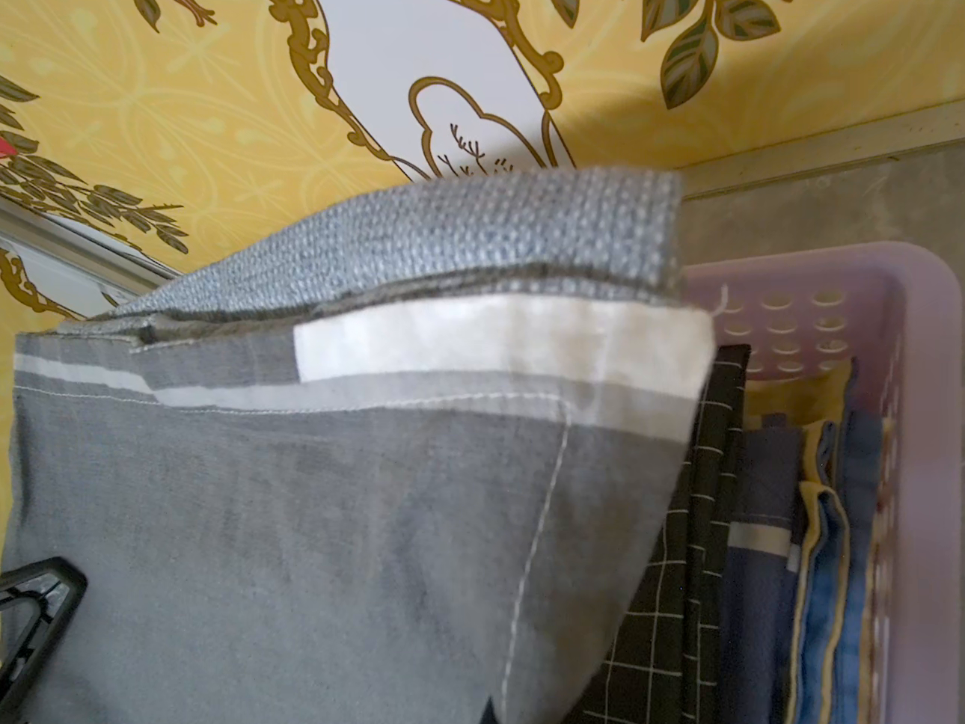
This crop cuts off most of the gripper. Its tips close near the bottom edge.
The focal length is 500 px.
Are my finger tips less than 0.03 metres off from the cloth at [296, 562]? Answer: no
